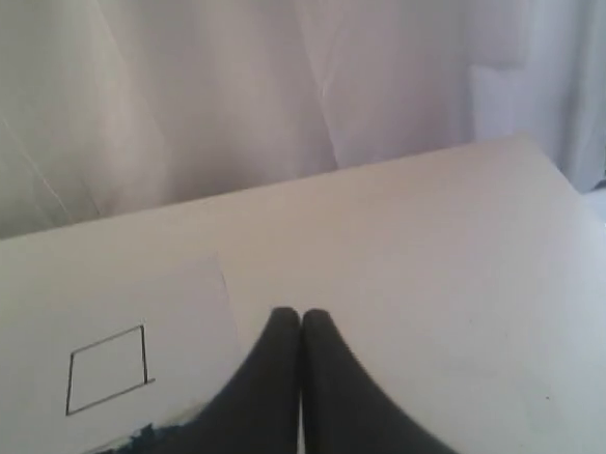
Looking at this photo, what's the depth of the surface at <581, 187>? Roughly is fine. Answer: Its depth is about 85cm.
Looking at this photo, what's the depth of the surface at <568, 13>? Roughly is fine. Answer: Its depth is about 68cm.
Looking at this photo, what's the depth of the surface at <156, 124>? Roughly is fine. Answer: Its depth is about 75cm.
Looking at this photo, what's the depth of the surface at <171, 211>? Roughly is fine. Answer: Its depth is about 76cm.
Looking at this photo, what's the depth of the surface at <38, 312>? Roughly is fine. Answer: Its depth is about 65cm.
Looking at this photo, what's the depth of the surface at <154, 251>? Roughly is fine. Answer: Its depth is about 69cm.
